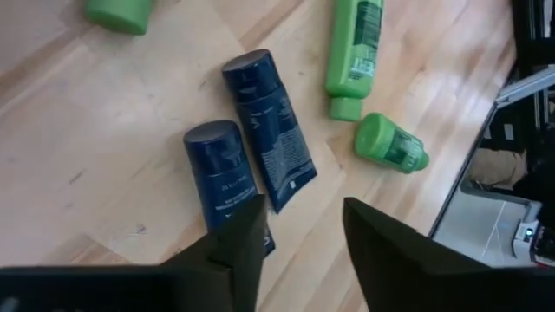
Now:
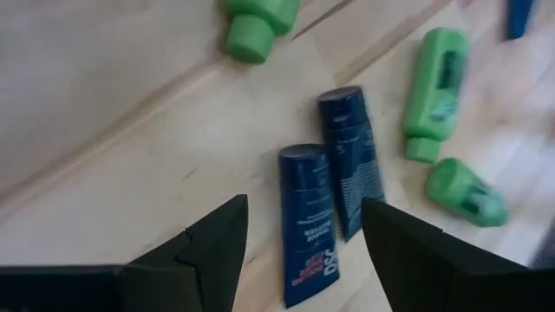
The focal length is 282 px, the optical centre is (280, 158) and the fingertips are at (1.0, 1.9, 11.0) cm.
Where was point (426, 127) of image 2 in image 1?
[347, 86]
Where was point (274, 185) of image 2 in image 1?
[187, 171]
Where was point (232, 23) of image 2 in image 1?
out of view
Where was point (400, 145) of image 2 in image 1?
[323, 105]
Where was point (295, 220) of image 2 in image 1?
[214, 206]
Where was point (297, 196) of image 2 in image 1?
[211, 182]
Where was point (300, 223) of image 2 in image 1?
[219, 208]
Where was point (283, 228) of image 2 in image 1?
[204, 215]
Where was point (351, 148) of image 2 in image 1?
[267, 120]
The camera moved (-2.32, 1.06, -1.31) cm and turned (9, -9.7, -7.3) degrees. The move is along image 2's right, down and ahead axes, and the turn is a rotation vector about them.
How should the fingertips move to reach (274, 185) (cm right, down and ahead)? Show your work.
In image 1: (187, 171)
Lens distortion: small
With the camera's turn undone = (187, 171) rotated by (-9, 9.7, 7.3) degrees = (233, 206)
Parallax in x = 233 − 274 = -41 px
Pixels from centre = 233 − 280 = -47 px
Depth = (focal length × move right − pixels from centre × move ahead) / parallax = (282 × (-2.32) − (-47) × (-1.31)) / (-41) = (-654.24 − 61.57) / (-41) = -715.81 / (-41) = 17.5 cm
Right of the camera = (x − centre x) × depth / focal length = (274 − 280) × 17.5 / 282 = -0.4 cm
Down from the camera = (y − centre y) × depth / focal length = (185 − 158) × 17.5 / 282 = 1.7 cm
Offset = (right, down, depth) − fingertips = (-0.4, 1.7, 17.5) − (1.0, 1.9, 11.0) = (-1.4, -0.2, 6.5) cm
Would the fingertips close on that exact spot? no
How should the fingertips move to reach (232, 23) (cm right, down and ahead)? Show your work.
In image 1: out of view, so can't triangulate
Depth ≈ 14.3 cm
Right of the camera = (x − centre x) × depth / focal length = (232 − 280) × 14.3 / 282 = -2.4 cm
Down from the camera = (y − centre y) × depth / focal length = (23 − 158) × 14.3 / 282 = -6.8 cm
Offset = (right, down, depth) − fingertips = (-2.4, -6.8, 14.3) − (1.0, 1.9, 11.0) = (-3.4, -8.7, 3.3) cm
Would the fingertips close on that exact spot? no
